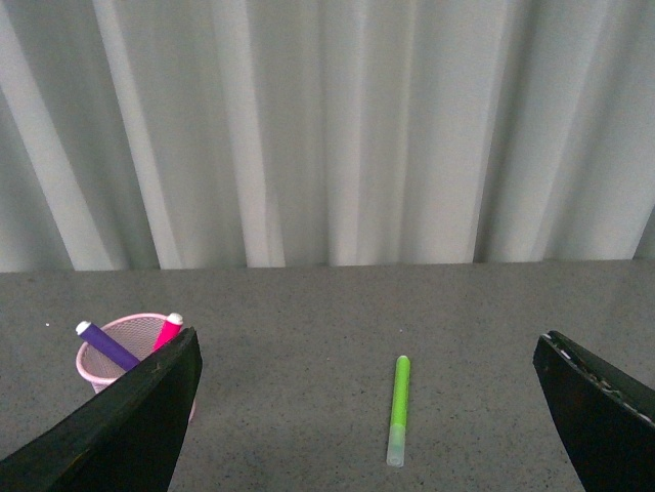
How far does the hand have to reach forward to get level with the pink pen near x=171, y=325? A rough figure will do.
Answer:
Around 21 centimetres
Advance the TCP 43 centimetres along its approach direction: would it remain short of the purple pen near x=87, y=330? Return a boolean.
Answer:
False
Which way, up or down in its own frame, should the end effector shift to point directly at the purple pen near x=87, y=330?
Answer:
Down
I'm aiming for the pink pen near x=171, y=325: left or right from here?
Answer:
Left
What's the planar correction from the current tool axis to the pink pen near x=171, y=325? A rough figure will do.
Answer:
Left: 15 centimetres, down: 18 centimetres
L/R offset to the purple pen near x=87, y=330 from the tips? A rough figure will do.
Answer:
Left: 22 centimetres
